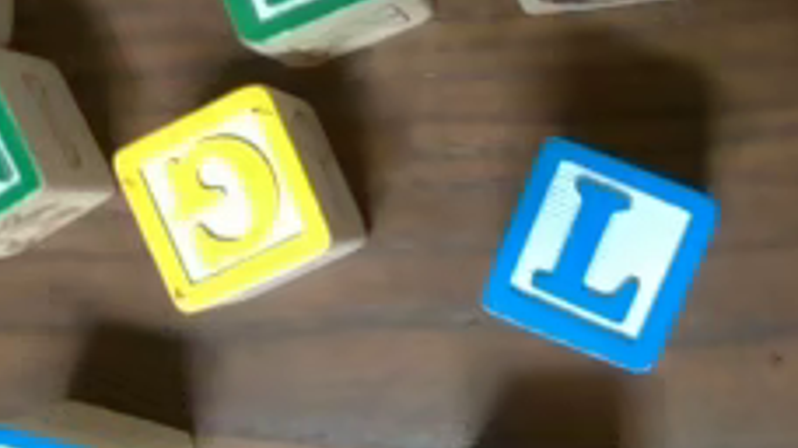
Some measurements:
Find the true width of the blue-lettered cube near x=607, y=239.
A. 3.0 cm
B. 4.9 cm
A
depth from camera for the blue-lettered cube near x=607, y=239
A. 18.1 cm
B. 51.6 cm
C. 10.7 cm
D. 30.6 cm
A
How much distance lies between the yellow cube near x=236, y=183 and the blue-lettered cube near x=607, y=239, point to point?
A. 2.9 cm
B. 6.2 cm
B
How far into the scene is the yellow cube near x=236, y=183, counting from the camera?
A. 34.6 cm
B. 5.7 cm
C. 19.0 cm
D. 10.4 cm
C
